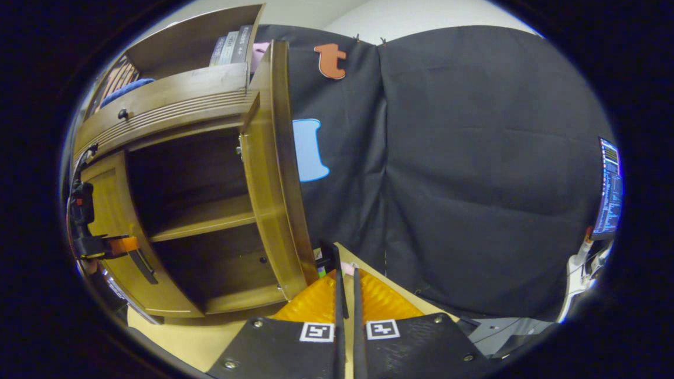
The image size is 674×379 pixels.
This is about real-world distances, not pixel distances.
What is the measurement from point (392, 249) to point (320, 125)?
96.3 cm

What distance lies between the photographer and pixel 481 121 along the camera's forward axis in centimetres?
51.2

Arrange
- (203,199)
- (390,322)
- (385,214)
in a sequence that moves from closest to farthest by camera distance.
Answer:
(390,322) → (203,199) → (385,214)

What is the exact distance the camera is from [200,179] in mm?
506

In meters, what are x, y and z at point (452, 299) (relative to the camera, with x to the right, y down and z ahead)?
(0.669, 0.723, 0.754)

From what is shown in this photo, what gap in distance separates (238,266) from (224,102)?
65.1 centimetres

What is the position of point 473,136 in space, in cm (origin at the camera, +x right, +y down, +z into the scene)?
(53.0, -23.9, 56.5)

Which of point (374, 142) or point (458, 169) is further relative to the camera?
point (374, 142)

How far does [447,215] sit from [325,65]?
102.7 cm

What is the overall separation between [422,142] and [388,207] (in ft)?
1.63

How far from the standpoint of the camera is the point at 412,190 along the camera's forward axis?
0.91m

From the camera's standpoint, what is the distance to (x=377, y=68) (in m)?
0.85

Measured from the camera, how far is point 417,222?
3.026ft

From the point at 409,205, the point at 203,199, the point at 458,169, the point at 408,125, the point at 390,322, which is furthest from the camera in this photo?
the point at 409,205

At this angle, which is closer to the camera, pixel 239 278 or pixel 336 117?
pixel 239 278

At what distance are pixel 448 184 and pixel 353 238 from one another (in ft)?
1.98

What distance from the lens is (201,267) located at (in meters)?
0.54

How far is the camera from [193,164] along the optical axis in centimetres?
48.3

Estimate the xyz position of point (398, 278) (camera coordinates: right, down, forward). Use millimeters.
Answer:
(437, 717, 1144)

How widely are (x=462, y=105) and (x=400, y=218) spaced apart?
0.78m

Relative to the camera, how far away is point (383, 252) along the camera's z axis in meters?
1.18

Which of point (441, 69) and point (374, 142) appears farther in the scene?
point (374, 142)

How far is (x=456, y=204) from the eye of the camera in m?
0.70
